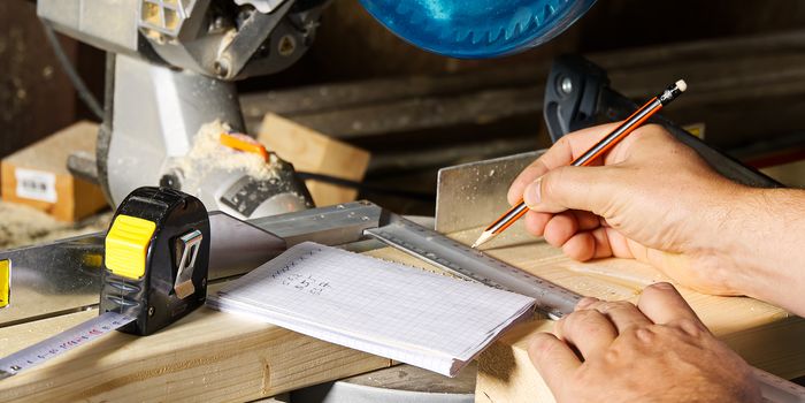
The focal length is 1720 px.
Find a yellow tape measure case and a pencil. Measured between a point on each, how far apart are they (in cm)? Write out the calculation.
Yellow tape measure case: at (155, 258), depth ≈ 91.6 cm
Pencil: at (592, 153), depth ≈ 107.8 cm
Offset across the image ≈ 25.8 cm
Depth offset = 107.8 − 91.6 = 16.2 cm
Distance = √(offset across the image² + depth offset²) = √(25.8² + 16.2²) = 30.5 cm
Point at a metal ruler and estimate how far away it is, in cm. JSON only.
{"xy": [473, 265], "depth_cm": 104.7}
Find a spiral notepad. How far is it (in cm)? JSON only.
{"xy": [375, 306], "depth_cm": 95.9}
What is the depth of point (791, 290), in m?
1.00
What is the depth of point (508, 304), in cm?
97.1
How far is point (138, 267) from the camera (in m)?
0.92
